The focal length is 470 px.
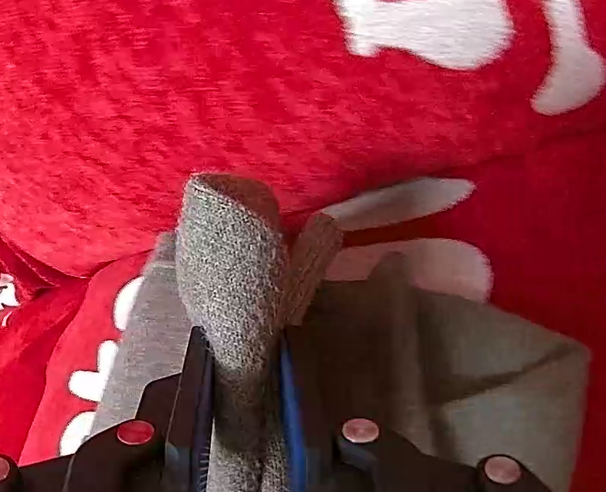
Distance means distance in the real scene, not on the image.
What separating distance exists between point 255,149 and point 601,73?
14.6cm

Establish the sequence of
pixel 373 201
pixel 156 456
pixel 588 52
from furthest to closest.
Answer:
pixel 373 201 → pixel 588 52 → pixel 156 456

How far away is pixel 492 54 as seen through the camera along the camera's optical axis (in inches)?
5.28

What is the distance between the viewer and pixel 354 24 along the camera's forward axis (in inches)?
5.43

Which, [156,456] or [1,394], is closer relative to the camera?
[156,456]

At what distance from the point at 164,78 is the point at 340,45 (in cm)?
7.7

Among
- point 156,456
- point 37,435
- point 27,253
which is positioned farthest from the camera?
point 27,253

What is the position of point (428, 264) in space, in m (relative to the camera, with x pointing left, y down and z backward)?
(-0.060, 0.009, -0.221)

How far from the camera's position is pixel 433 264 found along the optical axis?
8.61 inches

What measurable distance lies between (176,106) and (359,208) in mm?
124

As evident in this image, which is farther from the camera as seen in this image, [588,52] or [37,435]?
[37,435]

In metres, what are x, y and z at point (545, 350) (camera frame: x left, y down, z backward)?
(-0.089, 0.038, -0.153)

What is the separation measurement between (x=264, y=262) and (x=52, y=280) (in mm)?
545

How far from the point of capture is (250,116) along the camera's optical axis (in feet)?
0.61

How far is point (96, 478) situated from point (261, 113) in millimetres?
151

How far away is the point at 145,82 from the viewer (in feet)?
0.61

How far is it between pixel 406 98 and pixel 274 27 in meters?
0.05

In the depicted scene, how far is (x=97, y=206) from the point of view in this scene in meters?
0.28

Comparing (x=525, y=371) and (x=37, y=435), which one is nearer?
(x=525, y=371)

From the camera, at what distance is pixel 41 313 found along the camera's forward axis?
23.16 inches

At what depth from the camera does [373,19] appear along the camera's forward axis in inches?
5.32

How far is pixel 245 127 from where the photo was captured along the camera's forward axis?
19.3 cm

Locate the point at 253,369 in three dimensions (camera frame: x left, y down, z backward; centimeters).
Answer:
(1.1, 2.8, -10.6)
